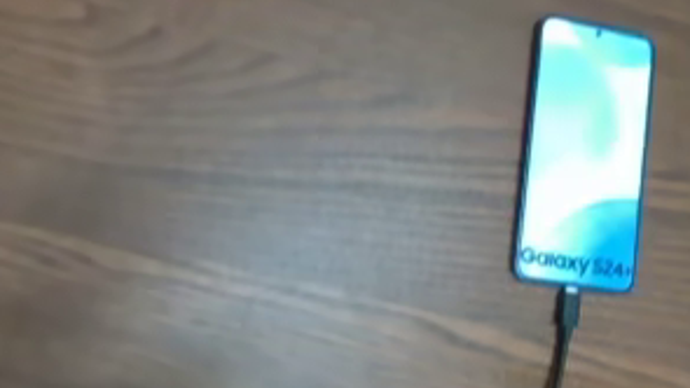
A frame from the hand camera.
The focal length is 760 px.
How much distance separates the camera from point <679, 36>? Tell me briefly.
Looks like 0.493m.
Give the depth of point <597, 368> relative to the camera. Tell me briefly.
The depth is 0.444m.
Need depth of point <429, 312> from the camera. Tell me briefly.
Depth: 0.424m.
